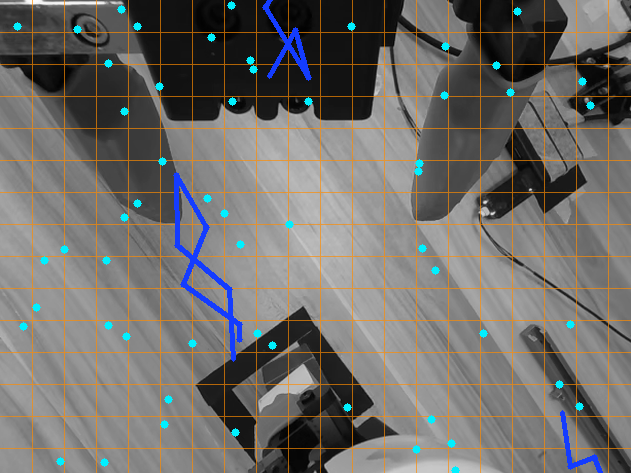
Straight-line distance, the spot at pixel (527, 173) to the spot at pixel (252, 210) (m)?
0.239 m
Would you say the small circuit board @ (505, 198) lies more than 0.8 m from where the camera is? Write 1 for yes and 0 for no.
0
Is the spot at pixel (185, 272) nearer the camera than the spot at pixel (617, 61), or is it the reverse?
the spot at pixel (185, 272)
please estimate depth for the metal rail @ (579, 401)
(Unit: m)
0.354 m
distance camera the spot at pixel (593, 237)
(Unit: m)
0.376 m
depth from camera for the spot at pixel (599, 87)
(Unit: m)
0.363 m
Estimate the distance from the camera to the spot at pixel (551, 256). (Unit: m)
0.368 m
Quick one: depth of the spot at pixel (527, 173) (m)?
0.350 m
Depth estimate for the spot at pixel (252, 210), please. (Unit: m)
0.320 m
